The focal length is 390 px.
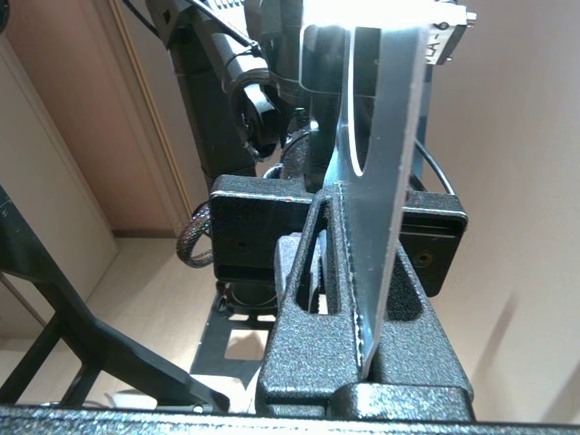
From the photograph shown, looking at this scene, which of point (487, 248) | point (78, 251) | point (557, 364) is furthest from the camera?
point (78, 251)

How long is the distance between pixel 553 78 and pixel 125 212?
1397 mm

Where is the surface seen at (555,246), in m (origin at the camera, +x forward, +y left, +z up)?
(0.427, -0.302, -0.033)

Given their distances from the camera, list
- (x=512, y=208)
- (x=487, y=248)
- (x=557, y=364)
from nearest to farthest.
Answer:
1. (x=557, y=364)
2. (x=512, y=208)
3. (x=487, y=248)

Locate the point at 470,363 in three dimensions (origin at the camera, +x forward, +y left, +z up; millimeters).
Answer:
(783, -371, -301)

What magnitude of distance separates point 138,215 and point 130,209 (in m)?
0.04

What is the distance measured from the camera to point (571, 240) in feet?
1.29

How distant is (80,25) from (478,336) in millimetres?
1220

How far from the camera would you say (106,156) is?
1308 millimetres

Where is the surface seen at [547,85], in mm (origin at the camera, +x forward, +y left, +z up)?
(429, -294, 151)

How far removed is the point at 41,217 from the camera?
46.90 inches

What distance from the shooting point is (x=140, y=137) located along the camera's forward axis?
48.93 inches

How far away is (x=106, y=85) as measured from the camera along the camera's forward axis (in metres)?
1.15

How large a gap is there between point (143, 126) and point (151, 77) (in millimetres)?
150

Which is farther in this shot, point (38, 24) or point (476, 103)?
point (38, 24)

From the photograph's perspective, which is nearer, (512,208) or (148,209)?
(512,208)

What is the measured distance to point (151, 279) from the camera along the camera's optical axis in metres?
1.40

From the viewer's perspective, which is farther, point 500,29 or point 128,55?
point 128,55

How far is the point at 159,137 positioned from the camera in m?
1.29

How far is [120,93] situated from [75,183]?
0.36 m

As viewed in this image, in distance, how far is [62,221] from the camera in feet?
4.14

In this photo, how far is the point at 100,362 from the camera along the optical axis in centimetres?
25.5

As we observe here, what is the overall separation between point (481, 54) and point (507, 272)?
1.204 ft
